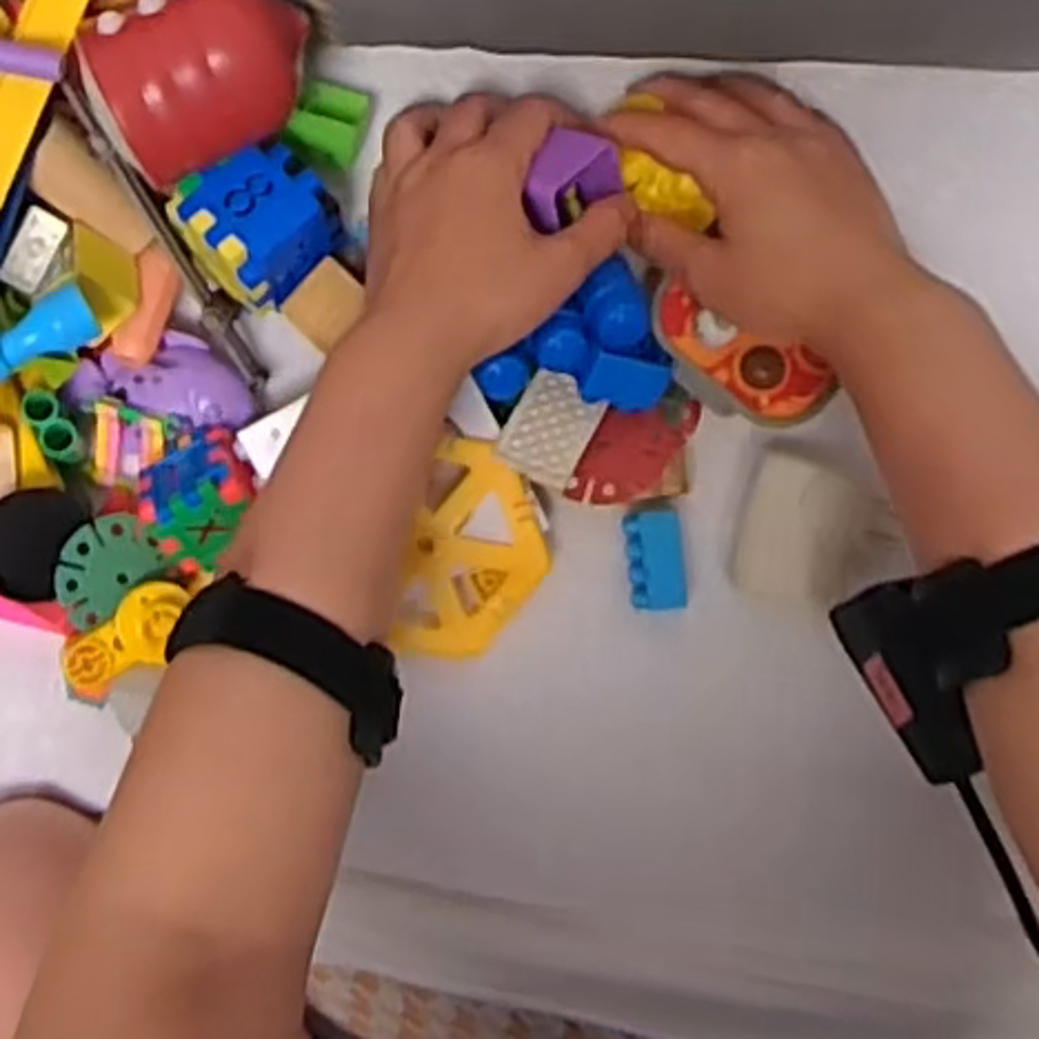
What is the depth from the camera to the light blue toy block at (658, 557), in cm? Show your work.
Edges: (649, 504), (662, 612)
Physical span across the line of sight: about 4.3 cm
Span in pixels = sqrt((662 - 649)^2 + (612 - 504)^2) = 109 px
Focal length: about 1270 px
Depth = focal length * physical span / span in pixels = 1270 * 4.3 / 109 = 50.1 cm
